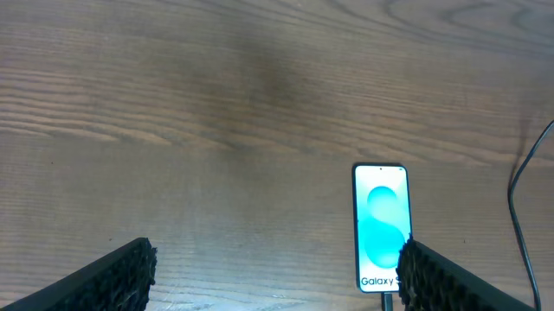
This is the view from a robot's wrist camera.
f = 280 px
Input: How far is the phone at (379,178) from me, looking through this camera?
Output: ~36.7 cm
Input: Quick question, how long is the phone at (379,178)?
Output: ~15.8 cm
